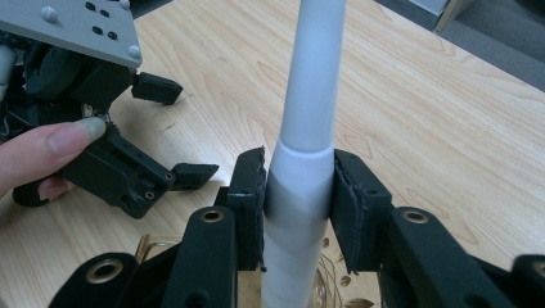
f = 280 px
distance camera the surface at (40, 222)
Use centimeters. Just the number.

21.8

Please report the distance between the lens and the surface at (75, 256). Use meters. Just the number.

0.205

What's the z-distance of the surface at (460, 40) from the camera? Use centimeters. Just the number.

118.8

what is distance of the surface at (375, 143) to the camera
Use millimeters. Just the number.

252

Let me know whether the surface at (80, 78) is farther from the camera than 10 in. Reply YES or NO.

NO

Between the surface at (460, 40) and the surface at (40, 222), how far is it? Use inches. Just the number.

58.6

